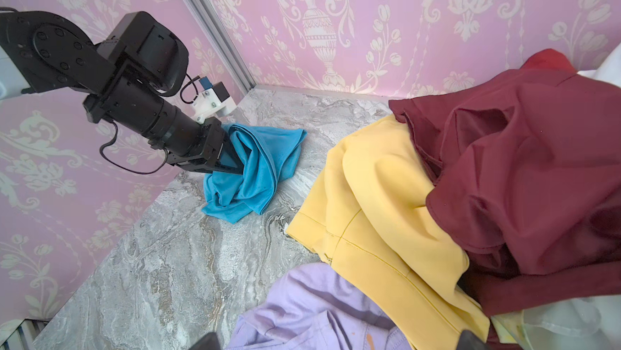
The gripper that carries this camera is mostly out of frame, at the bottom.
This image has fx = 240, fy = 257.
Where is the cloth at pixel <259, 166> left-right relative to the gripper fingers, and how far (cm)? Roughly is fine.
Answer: left by 13 centimeters
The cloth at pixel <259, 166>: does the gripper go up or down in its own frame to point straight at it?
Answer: down
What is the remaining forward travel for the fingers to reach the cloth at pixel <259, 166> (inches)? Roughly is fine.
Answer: 14 inches
